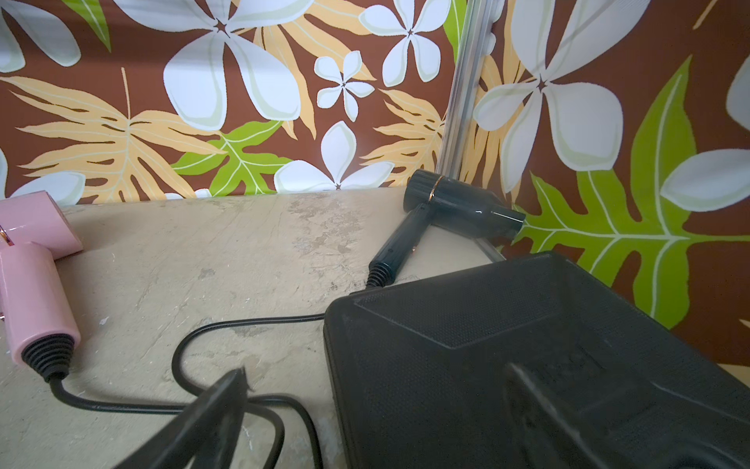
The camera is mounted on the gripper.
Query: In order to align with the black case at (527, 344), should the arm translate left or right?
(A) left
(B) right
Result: (B) right
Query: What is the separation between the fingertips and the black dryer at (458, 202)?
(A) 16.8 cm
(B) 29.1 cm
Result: (B) 29.1 cm
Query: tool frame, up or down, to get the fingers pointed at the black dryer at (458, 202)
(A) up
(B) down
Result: (B) down
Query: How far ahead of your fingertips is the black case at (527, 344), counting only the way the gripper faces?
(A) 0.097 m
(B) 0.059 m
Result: (B) 0.059 m
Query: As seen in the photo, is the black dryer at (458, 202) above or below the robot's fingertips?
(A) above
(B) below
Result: (A) above
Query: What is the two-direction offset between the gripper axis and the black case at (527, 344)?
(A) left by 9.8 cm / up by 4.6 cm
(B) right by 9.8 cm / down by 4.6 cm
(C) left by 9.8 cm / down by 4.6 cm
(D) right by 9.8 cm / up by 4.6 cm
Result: (B) right by 9.8 cm / down by 4.6 cm
